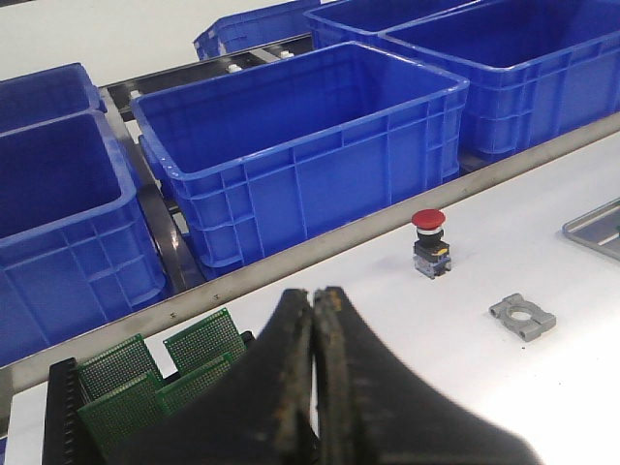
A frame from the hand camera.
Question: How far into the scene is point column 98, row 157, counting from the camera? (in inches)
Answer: approximately 29.6 in

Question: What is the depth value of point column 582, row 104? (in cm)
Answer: approximately 79.3 cm

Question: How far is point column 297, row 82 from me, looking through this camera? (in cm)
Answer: approximately 86.6 cm

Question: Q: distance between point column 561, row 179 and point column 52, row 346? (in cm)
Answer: approximately 72.8 cm

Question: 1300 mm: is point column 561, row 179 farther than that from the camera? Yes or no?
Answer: no

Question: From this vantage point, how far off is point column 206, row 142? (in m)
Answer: approximately 0.830 m

